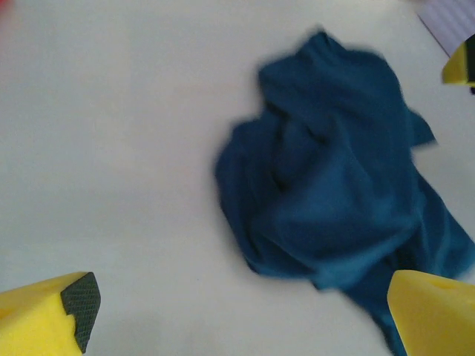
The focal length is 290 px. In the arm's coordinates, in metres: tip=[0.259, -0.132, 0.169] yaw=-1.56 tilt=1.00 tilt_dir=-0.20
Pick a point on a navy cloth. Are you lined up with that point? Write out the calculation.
Navy cloth: at (329, 205)
Going straight down, the gripper lands at: (180, 318)
Error right in the picture ≈ 0.096 m
Error up in the picture ≈ 0.074 m
Picture right, in the arm's axes = (cos(yaw), sin(yaw)) = (cos(-1.56), sin(-1.56)) = (0.011, -1.000)
Picture up, in the arm's axes = (-sin(yaw), cos(yaw)) = (1.000, 0.011)
Move = error right × picture right + error up × picture up = 0.096 × (0.011, -1.000) + 0.074 × (1.000, 0.011) = (0.075, -0.095) m
New position = tip + move = (0.259, -0.132) + (0.075, -0.095) = (0.334, -0.227) m
Distance to move = √(0.075² + (-0.095)²) = 0.121 m
Lined up (within 0.02 m)? 0.121 ≥ 0.02, so no
